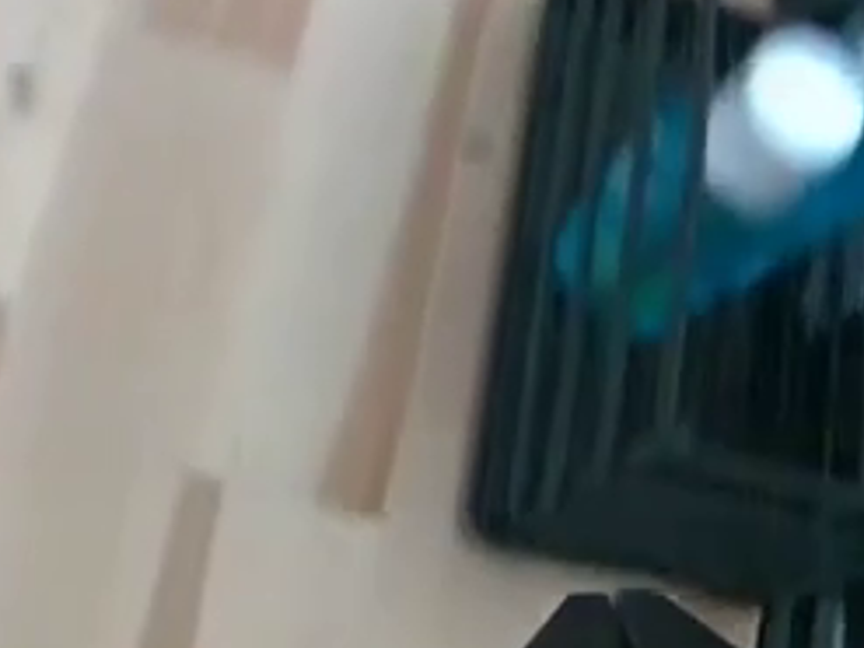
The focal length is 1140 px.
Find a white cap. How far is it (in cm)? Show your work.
Location: (785, 120)
Opposite edges: (712, 191), (851, 53)
Span in pixels = √((851 − 712)² + (191 − 53)²) = 196 px
Actual span ≈ 3.3 cm
Depth = focal length × actual span / span in pixels = 1140 × 3.3 / 196 = 19.2 cm
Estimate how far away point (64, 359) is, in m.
0.239
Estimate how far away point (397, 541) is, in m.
0.254
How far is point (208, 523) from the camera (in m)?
0.241
